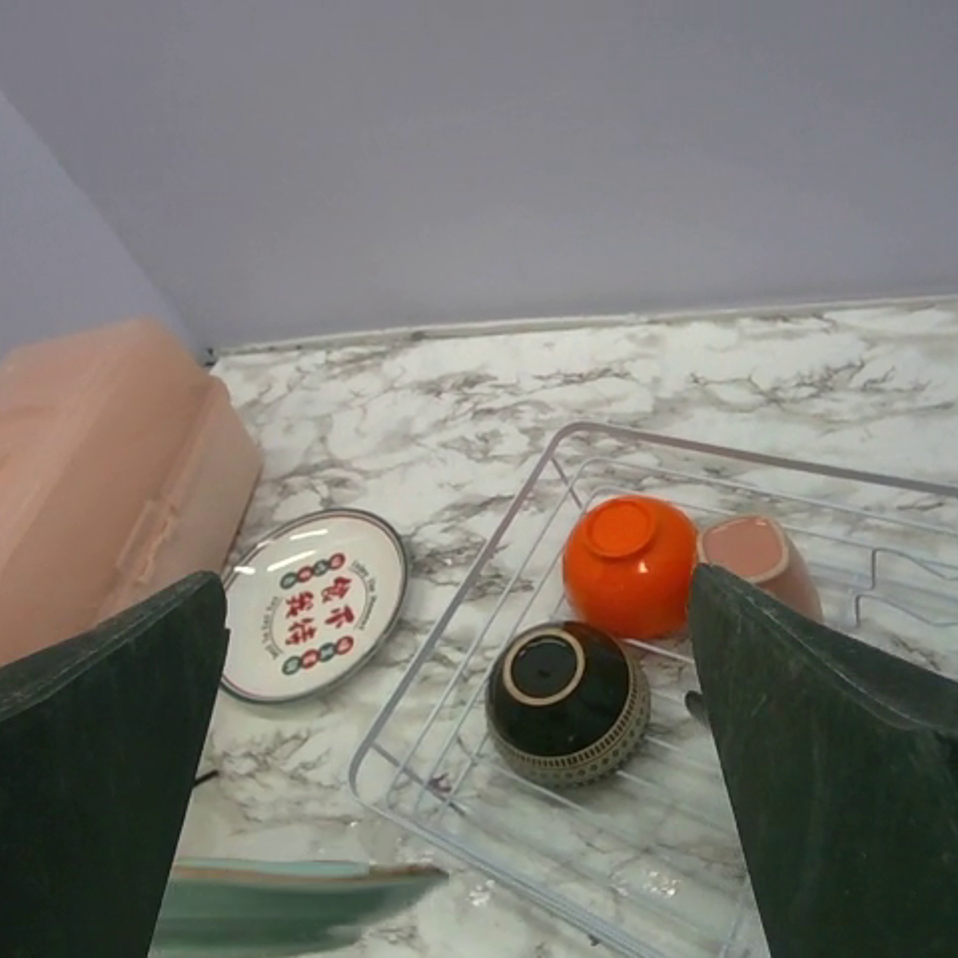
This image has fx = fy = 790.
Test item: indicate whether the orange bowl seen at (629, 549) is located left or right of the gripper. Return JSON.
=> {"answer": "right"}
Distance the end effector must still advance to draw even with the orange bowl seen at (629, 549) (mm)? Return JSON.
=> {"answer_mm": 227}
